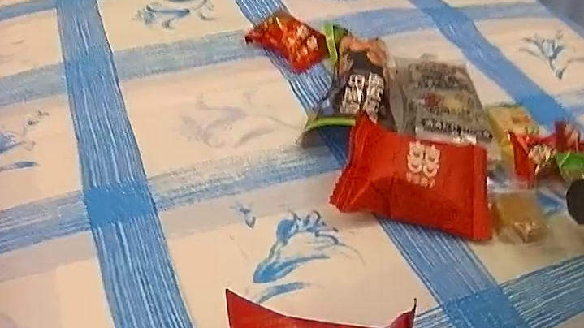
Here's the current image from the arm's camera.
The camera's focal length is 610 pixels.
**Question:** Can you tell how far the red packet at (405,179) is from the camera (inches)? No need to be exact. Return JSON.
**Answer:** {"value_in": 10}

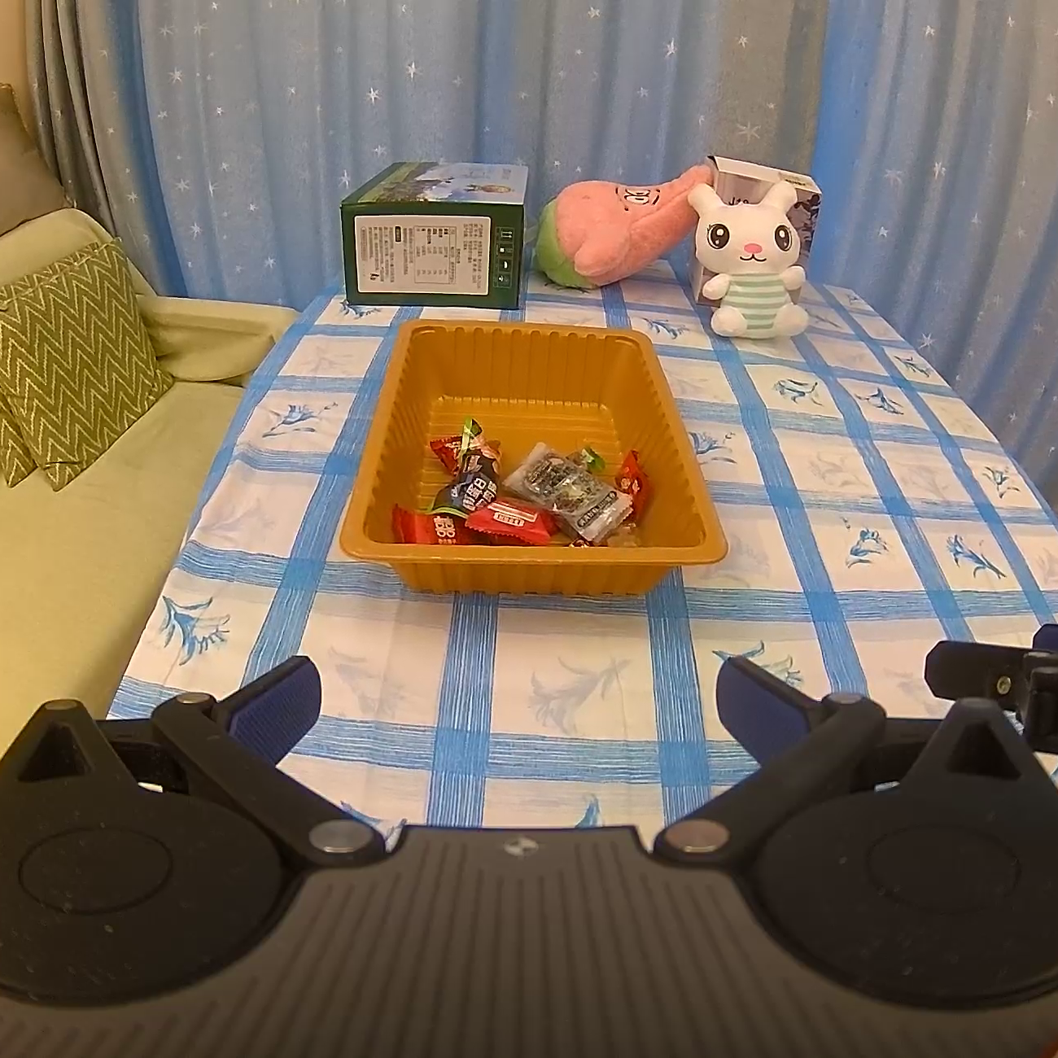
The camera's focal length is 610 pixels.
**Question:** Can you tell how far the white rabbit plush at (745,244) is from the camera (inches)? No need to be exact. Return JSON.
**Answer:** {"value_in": 23}

